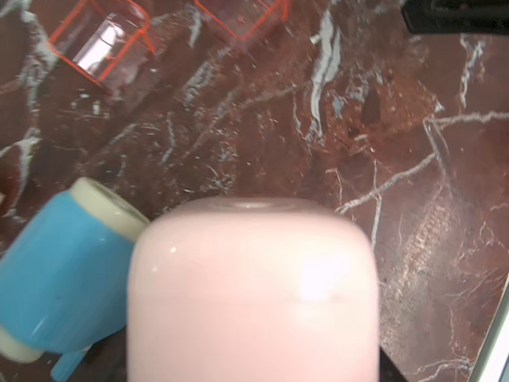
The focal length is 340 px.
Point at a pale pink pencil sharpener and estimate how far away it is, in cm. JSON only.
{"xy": [253, 326], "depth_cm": 6.8}
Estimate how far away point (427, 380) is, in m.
0.216
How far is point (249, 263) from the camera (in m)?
0.069
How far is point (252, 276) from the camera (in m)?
0.069
